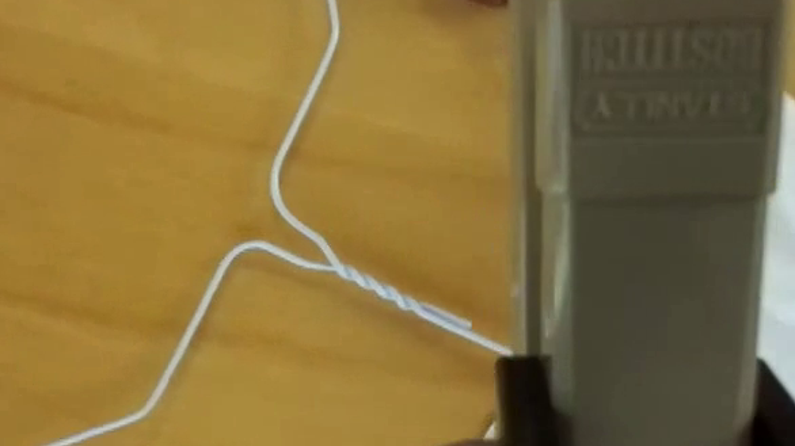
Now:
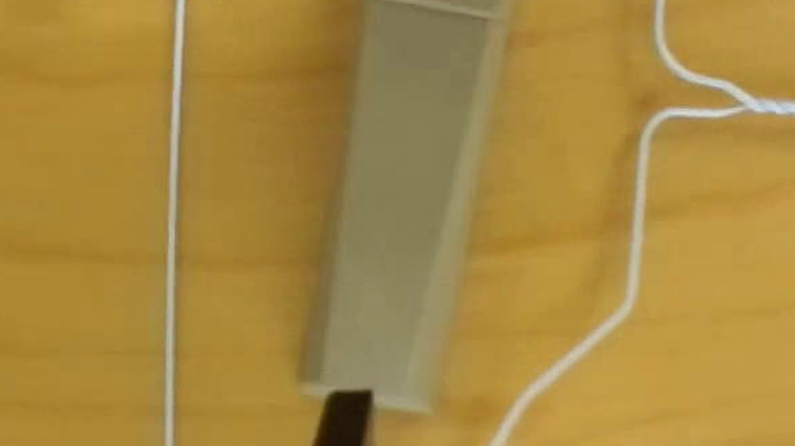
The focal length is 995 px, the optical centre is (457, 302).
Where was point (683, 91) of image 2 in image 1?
[281, 231]
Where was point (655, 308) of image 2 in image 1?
[180, 426]
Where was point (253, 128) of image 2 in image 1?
out of view
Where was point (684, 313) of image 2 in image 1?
[205, 443]
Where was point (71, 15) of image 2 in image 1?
out of view
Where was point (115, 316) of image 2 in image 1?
out of view
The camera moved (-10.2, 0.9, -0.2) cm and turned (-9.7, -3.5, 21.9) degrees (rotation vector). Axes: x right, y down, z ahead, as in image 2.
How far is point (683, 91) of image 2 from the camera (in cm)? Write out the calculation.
Same point in image 1: (281, 231)
Lens distortion: small
With the camera's turn undone = (281, 231) rotated by (9.7, 3.5, -21.9) degrees = (293, 125)
Parallax in x = 293 - 683 = -390 px
Pixels from centre = 293 - 457 = -164 px
Depth = (focal length * move right - pixels from centre * move ahead) / parallax = (995 * (-10.2) - (-164) * (-0.2)) / (-390) = (-10149 - 32.8) / (-390) = -10181.8 / (-390) = 26.1 cm
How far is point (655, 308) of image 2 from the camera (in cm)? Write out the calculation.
Same point in image 1: (180, 426)
Lens distortion: small
With the camera's turn undone = (180, 426) rotated by (9.7, 3.5, -21.9) degrees = (279, 341)
Parallax in x = 279 - 655 = -376 px
Pixels from centre = 279 - 457 = -178 px
Depth = (focal length * move right - pixels from centre * move ahead) / parallax = (995 * (-10.2) - (-178) * (-0.2)) / (-376) = (-10149 - 35.6) / (-376) = -10184.6 / (-376) = 27.1 cm
